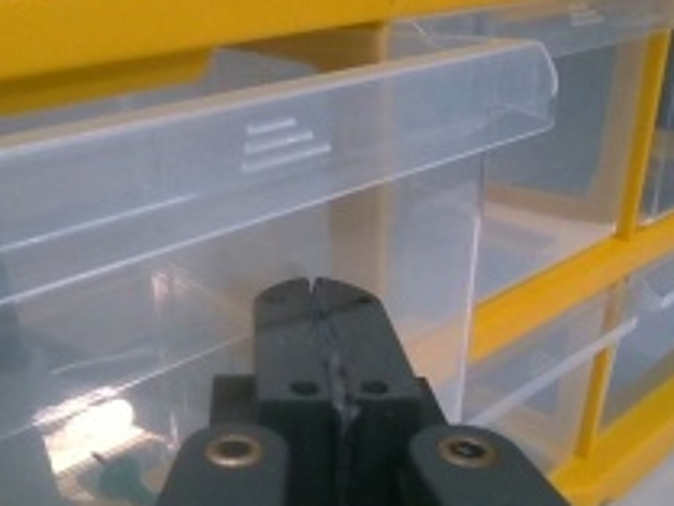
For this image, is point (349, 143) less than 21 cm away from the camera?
Yes

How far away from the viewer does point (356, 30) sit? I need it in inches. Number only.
5.6

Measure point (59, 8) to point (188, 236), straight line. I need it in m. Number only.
0.038

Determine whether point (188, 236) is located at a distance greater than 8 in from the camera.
No

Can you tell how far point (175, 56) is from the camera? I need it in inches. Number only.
4.5

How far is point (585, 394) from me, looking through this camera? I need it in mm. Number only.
280

